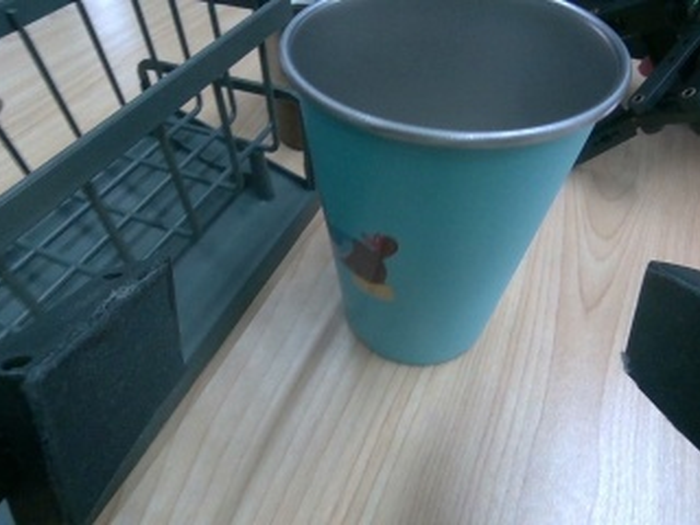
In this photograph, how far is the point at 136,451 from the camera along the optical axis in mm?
160

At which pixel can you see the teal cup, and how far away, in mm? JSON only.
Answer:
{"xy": [442, 197], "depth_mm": 106}

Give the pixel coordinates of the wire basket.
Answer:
(79, 206)

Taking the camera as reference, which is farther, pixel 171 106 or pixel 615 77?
pixel 171 106

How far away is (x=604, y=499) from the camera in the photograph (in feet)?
0.49

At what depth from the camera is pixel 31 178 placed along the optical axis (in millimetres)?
102

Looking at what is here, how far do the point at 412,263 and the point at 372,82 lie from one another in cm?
6.8

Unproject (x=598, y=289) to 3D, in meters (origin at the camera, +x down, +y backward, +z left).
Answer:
(0.012, -0.204, -0.108)

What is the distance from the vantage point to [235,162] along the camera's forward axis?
199 mm

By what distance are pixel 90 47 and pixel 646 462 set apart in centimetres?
43.8

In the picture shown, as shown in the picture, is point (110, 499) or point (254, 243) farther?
point (254, 243)

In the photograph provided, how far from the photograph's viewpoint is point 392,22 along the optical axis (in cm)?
14.8

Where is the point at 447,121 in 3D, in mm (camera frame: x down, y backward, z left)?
(-51, -170, -35)

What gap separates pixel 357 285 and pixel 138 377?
8.7 cm

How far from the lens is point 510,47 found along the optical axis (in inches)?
5.69

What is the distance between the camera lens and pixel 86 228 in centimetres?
19.6

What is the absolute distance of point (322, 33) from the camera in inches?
5.31

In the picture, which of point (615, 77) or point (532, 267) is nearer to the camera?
point (615, 77)

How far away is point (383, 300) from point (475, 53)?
0.278 feet
